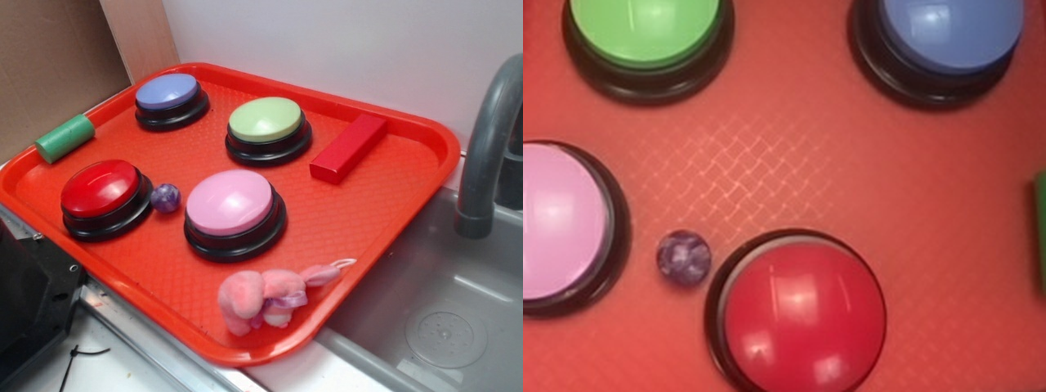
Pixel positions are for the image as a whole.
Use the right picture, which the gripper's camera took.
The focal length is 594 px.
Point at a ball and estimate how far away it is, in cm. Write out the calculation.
Location: (683, 258)
Endpoints: (657, 259), (712, 259)
Size in the image = 712 - 657 = 55 px
Actual size ≈ 2.5 cm
Distance = focal length × actual size / size in the image = 594 × 2.5 / 55 = 27.0 cm
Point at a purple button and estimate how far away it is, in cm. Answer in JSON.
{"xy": [950, 13], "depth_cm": 26.9}
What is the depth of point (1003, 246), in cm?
29.5
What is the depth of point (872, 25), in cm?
28.3
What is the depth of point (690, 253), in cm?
26.9
